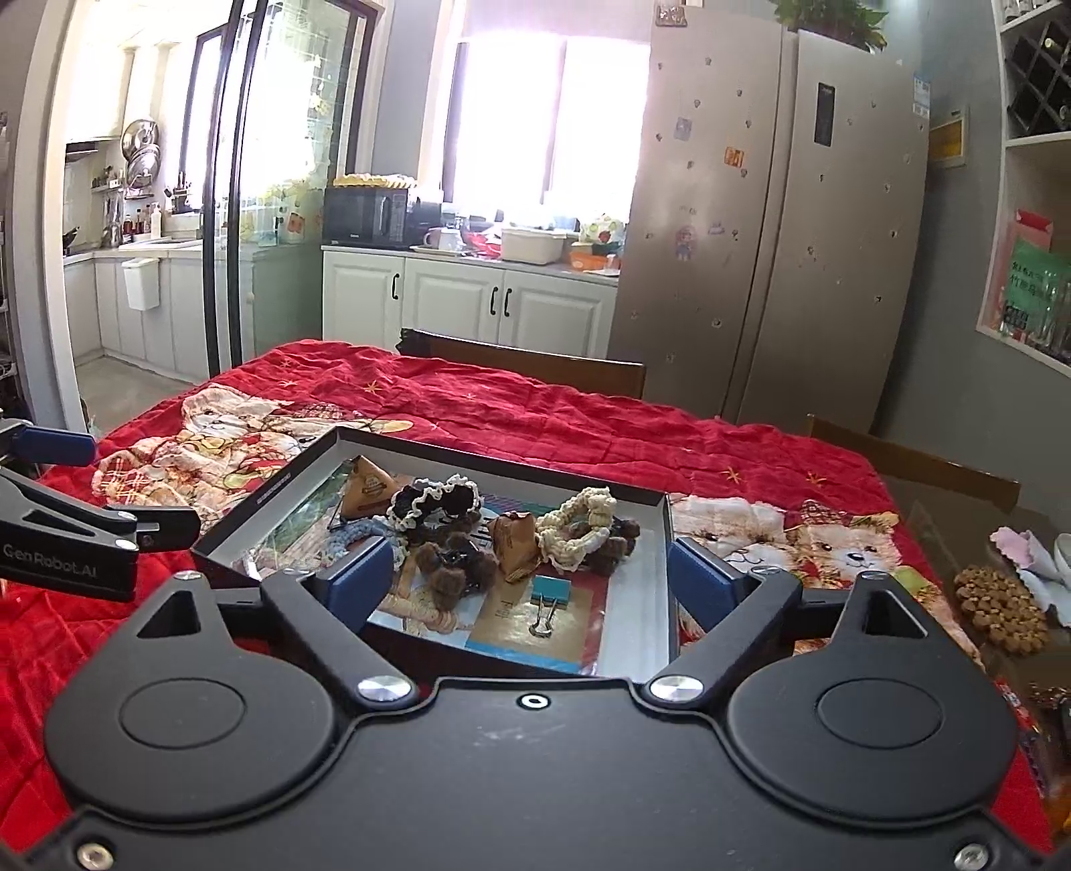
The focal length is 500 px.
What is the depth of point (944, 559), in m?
0.430
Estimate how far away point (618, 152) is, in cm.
201.3
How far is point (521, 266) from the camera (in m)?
1.888
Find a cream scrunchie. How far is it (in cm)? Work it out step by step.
Location: (596, 503)
Endpoints: (542, 553), (615, 507)
Size in the image = √((615 - 542)² + (553 - 507)²) = 86 px
Actual size ≈ 6.4 cm
Depth = focal length · actual size / size in the image = 500 · 6.4 / 86 = 37.2 cm
